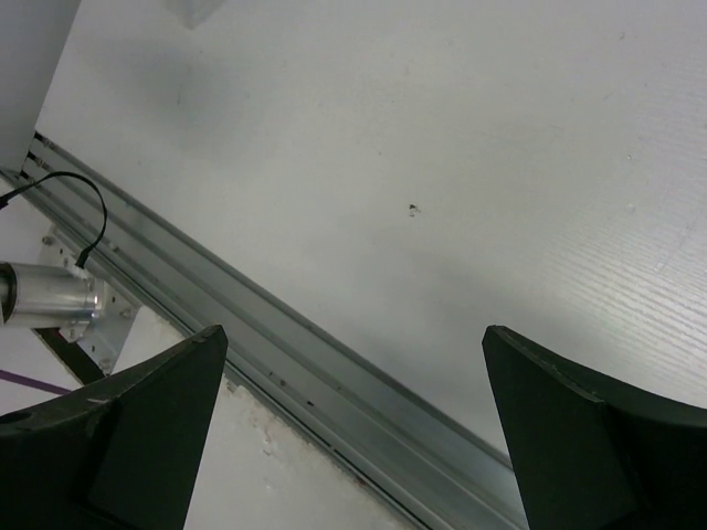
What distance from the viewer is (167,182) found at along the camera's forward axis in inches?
17.64

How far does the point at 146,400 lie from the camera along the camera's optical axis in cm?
9.6

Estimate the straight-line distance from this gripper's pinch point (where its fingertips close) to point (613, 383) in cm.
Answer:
8.0

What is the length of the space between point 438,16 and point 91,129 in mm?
434

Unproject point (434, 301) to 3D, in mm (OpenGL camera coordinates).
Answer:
(53, -24, -304)

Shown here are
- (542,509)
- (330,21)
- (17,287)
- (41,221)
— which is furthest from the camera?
(41,221)

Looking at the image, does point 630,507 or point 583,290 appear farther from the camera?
point 583,290

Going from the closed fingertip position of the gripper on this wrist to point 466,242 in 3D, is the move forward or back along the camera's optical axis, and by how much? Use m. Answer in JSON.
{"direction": "forward", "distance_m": 0.149}

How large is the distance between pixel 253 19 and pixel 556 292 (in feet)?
1.216

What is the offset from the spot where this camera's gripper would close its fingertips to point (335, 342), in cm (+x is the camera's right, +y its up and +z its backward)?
(-1.6, -3.5, -19.0)

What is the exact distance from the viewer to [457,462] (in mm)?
287

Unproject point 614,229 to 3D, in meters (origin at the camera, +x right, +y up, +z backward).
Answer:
(0.153, 0.023, -0.258)

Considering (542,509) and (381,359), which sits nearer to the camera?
(542,509)

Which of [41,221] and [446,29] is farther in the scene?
[41,221]

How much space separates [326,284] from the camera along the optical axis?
1.138ft

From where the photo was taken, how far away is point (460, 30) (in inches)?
12.48

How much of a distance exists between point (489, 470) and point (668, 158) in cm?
21.8

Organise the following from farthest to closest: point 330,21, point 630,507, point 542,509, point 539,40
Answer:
1. point 330,21
2. point 539,40
3. point 542,509
4. point 630,507

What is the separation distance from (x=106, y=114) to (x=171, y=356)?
51.2cm

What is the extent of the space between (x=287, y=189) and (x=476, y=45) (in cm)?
18.4

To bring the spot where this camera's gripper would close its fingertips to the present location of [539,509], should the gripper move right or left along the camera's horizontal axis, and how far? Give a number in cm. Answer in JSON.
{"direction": "right", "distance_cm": 4.6}

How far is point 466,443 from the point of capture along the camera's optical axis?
285mm

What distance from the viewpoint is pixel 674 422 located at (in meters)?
0.064

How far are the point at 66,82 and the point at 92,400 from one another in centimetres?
63.6

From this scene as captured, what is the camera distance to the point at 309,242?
358 mm

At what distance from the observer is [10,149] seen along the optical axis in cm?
61.1

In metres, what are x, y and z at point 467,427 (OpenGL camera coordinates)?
(0.072, -0.106, -0.286)
